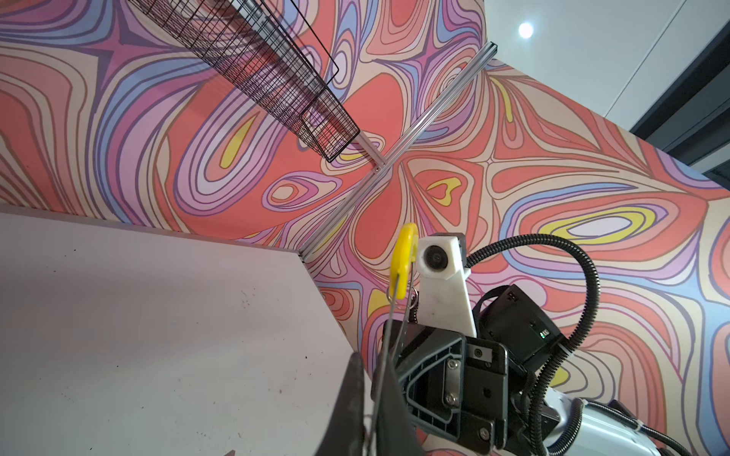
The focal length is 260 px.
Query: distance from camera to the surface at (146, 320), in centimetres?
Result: Approx. 42.0 cm
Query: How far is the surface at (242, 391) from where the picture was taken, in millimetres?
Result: Approx. 457 mm
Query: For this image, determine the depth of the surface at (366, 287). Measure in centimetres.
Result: Approx. 89.6 cm
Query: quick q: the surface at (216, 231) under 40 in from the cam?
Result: Yes
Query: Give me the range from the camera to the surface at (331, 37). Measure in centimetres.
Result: Approx. 54.2 cm
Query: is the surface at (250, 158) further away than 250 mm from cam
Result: Yes
